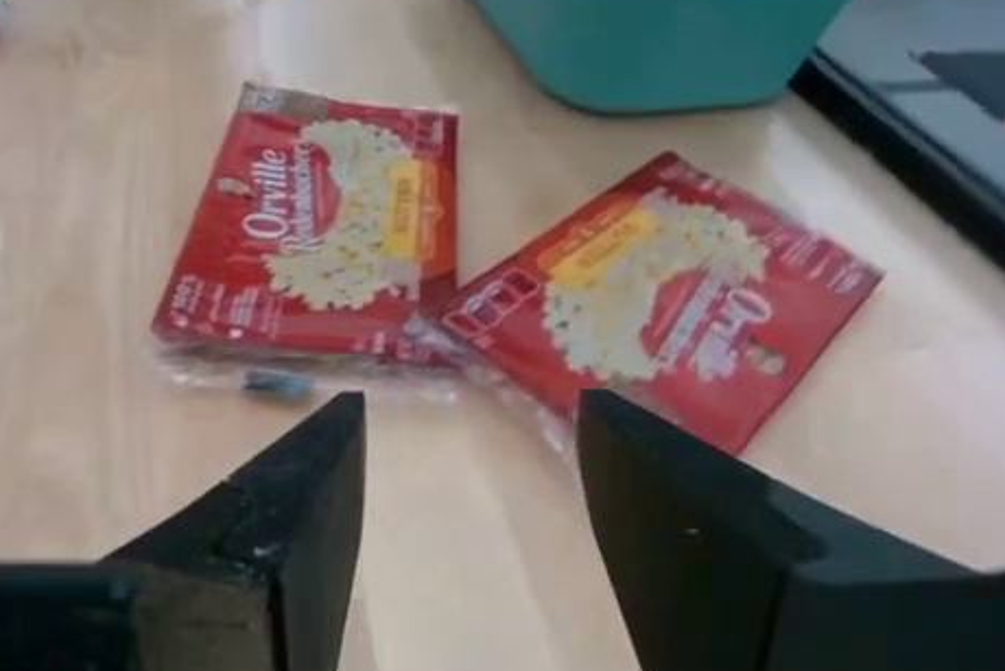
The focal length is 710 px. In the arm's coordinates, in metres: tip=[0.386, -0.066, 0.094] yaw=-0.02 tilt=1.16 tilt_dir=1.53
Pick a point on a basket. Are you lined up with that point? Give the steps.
Basket: pixel (660, 9)
Going straight down, the gripper lands at: (424, 657)
Gap right in the image ~ 0.109 m
Gap up in the image ~ 0.253 m
Image right, in the arm's axes = (cos(yaw), sin(yaw)) = (cos(-0.02), sin(-0.02)) = (1.000, -0.020)
Image up, in the arm's axes = (-sin(yaw), cos(yaw)) = (0.020, 1.000)
Move = gap right * image right + gap up * image up = 0.109 * (1.000, -0.020) + 0.253 * (0.020, 1.000) = (0.114, 0.251) m
Goal = tip + move = (0.386, -0.066) + (0.114, 0.251) = (0.500, 0.185) m
Length of the move = sqrt(0.114**2 + 0.251**2) = 0.276 m
Lined up (within 0.02 m)? 0.276 >= 0.02, so no
